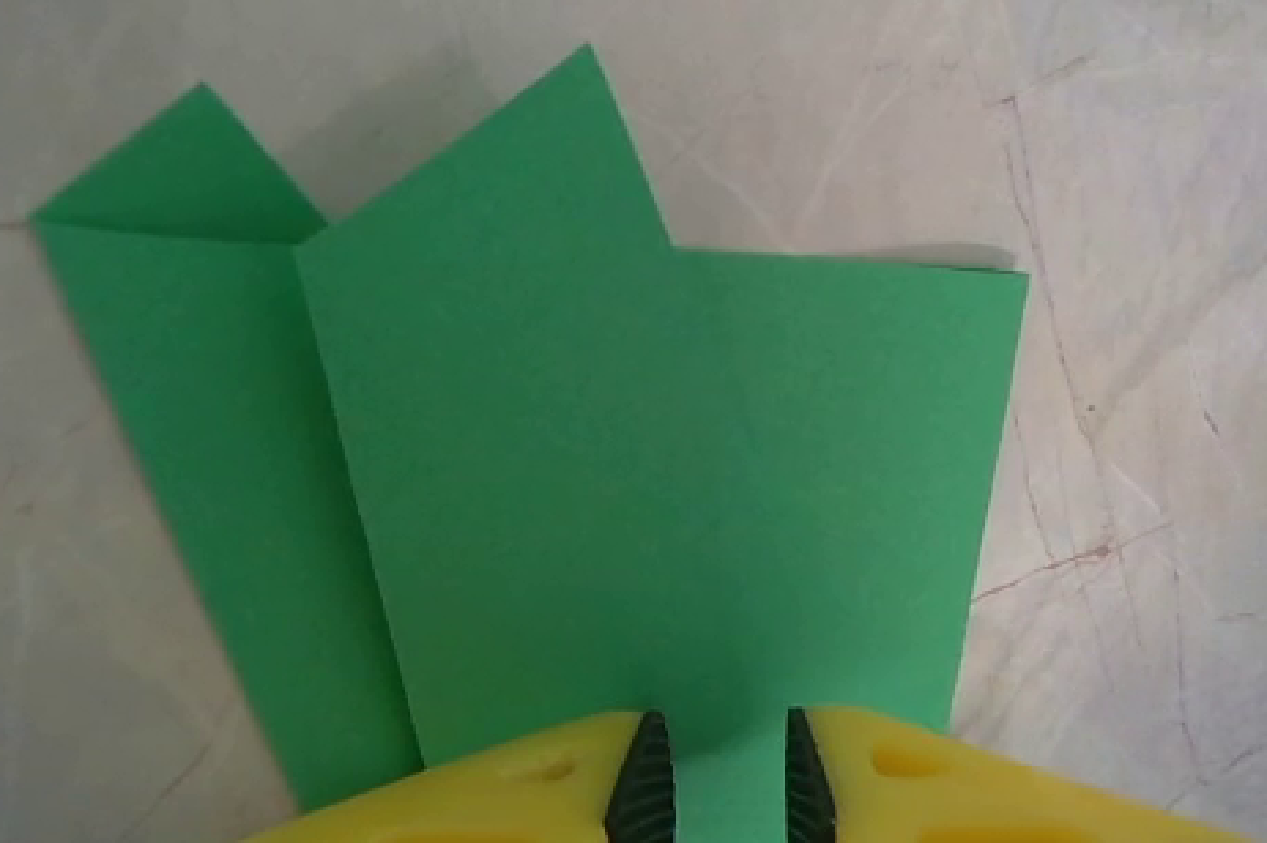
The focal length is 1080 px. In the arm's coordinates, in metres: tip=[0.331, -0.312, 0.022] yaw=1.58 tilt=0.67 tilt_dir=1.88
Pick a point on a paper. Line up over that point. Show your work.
Paper: at (644, 488)
Where the gripper would land: (699, 745)
Offset right in the picture ≈ -0.005 m
Offset up in the picture ≈ 0.026 m
Picture right, in the arm's axes = (cos(yaw), sin(yaw)) = (cos(1.58), sin(1.58)) = (-0.009, 1.000)
Picture up, in the arm's axes = (-sin(yaw), cos(yaw)) = (-1.000, -0.009)
Move = offset right × picture right + offset up × picture up = -0.005 × (-0.009, 1.000) + 0.026 × (-1.000, -0.009) = (-0.026, -0.005) m
Target = tip + move = (0.331, -0.312) + (-0.026, -0.005) = (0.305, -0.317) m
Length of the move = √((-0.026)² + (-0.005)²) = 0.026 m
Lined up before moving (within 0.02 m)? 0.026 ≥ 0.02, so no
